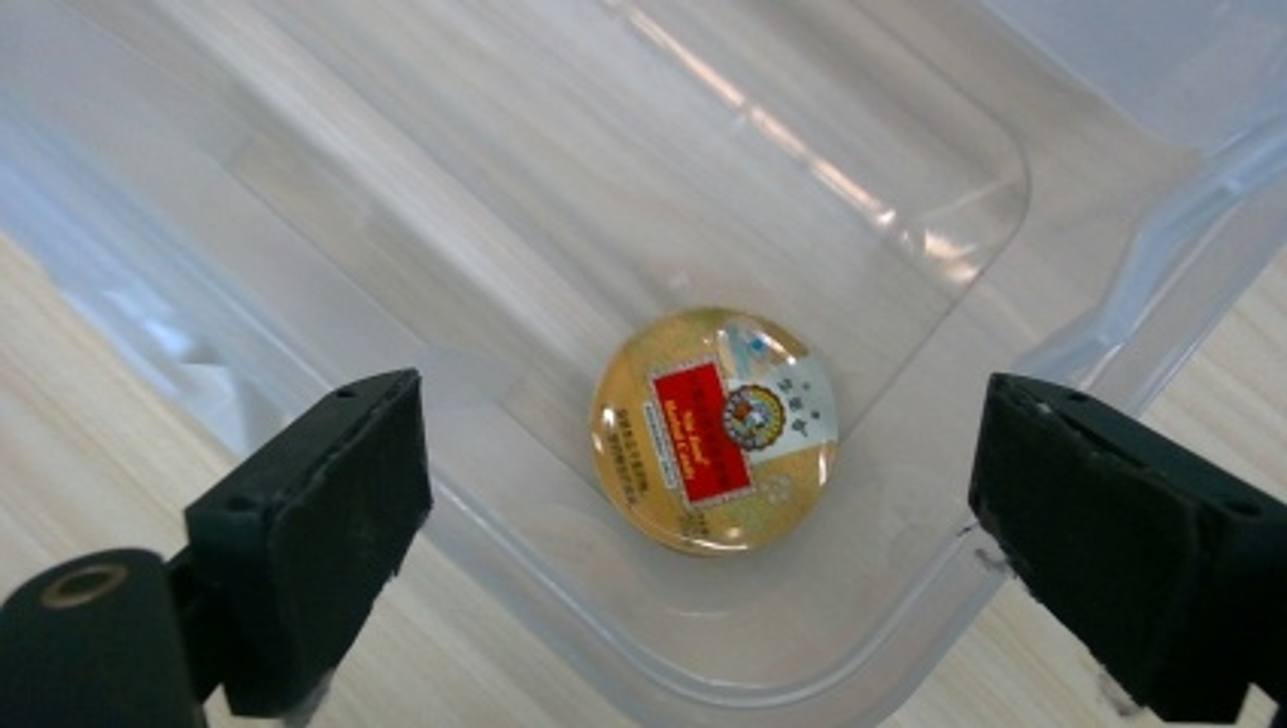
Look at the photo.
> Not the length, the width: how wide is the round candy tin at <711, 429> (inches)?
2.6 in.
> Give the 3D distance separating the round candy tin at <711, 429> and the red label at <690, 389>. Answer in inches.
0.5 in.
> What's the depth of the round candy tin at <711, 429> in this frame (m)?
0.183 m.
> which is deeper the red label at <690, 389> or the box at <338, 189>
The box.
